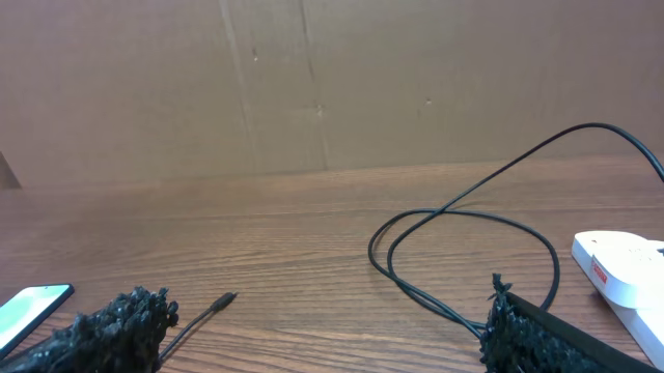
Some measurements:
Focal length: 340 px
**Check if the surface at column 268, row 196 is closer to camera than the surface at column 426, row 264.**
No.

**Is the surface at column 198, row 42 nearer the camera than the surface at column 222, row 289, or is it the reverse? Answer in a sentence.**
The surface at column 222, row 289 is closer to the camera.

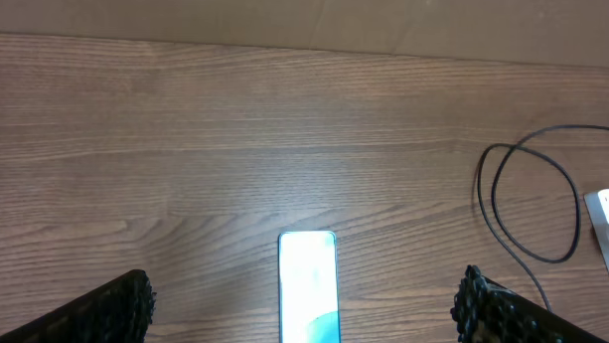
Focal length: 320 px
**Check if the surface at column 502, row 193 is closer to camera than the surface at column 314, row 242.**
No.

